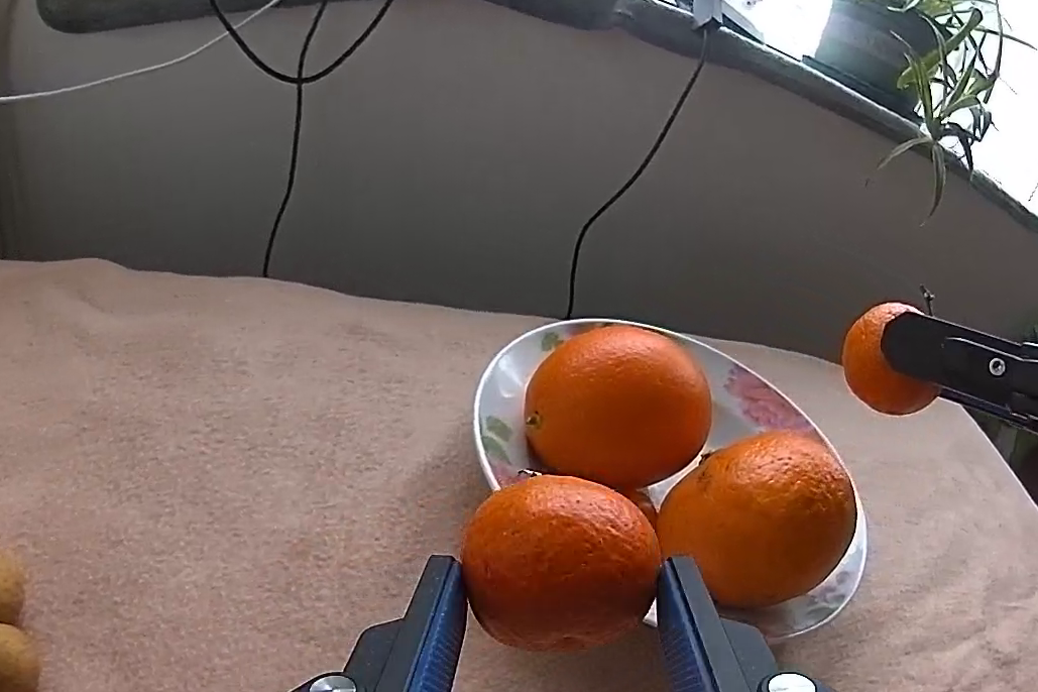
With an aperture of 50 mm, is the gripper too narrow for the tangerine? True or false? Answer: False
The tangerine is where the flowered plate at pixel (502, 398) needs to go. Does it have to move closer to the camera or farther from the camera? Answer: Closer
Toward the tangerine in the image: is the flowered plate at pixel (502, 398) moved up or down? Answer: Down
